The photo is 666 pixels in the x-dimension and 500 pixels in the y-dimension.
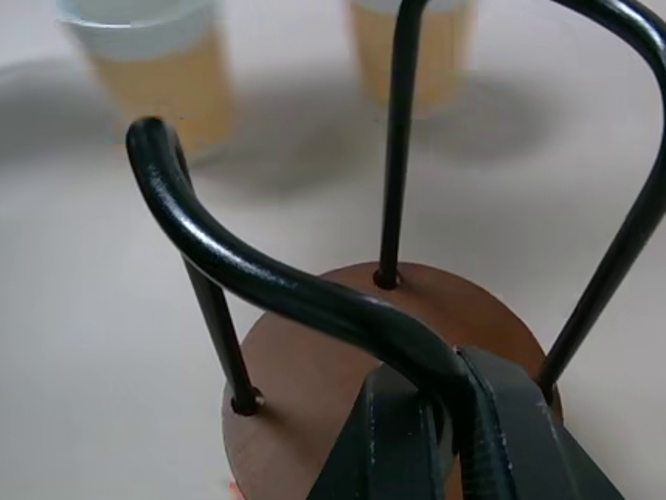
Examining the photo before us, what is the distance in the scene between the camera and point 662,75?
8.9 centimetres

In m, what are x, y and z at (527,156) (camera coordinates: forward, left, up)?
(0.311, -0.100, 0.048)

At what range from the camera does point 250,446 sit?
0.144 meters

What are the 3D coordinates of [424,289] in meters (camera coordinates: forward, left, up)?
(0.167, -0.025, -0.011)

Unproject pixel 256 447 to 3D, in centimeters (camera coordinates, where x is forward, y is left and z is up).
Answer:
(14.3, 1.8, -4.7)

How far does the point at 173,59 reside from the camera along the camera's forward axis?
284mm

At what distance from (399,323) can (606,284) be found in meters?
0.064

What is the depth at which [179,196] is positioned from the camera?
7.4 cm

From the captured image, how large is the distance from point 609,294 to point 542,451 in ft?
0.208

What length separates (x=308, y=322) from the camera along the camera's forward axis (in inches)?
2.73

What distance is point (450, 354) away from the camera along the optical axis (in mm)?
76

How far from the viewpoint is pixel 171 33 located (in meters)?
0.275

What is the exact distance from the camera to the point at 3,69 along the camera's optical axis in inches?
15.27

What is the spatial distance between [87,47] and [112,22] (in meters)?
0.028

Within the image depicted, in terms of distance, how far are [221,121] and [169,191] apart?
253 mm

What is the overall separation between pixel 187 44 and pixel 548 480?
0.866ft

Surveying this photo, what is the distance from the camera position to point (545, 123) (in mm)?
325
